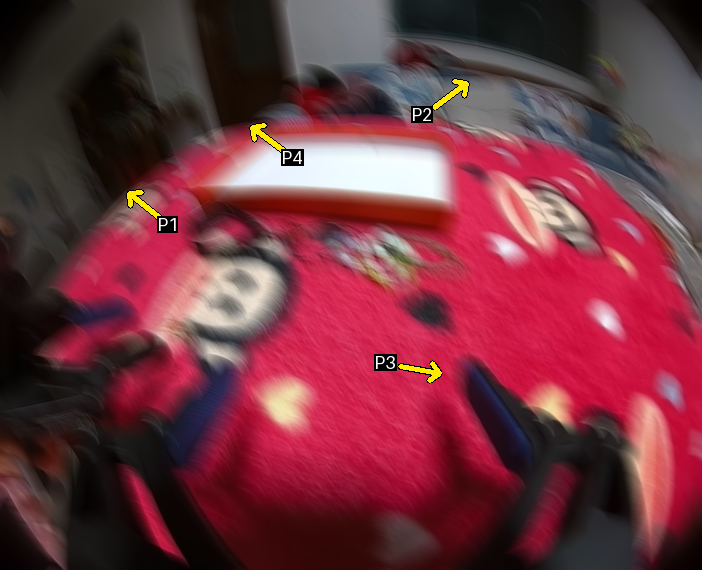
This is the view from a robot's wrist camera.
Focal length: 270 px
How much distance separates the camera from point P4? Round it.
roughly 85 inches
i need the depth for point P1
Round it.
roughly 77 inches
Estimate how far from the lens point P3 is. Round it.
roughly 6 inches
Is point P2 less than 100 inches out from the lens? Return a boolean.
true
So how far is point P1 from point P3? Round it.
roughly 123 inches
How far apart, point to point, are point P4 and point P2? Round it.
roughly 77 inches
